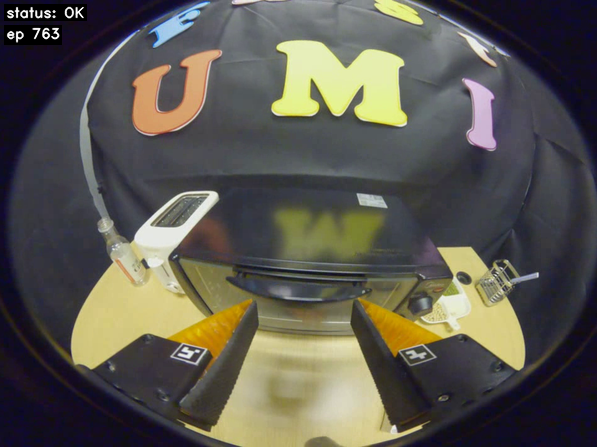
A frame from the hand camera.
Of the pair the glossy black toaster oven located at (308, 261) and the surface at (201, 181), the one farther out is the surface at (201, 181).
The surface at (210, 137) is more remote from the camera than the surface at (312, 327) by 194 mm.
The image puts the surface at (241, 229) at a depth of 244 mm.
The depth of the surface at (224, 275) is 200 mm.
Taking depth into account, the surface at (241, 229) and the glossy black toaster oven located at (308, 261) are 100 mm apart.
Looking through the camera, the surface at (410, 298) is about 190 mm away.
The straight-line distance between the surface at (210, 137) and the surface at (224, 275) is 440 mm.
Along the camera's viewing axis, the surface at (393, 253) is 202 mm out.
